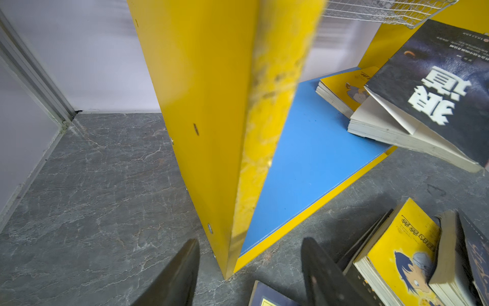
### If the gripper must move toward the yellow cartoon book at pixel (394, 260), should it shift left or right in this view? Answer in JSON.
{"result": "right"}

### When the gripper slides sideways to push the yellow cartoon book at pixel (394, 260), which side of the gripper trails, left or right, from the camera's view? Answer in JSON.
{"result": "left"}

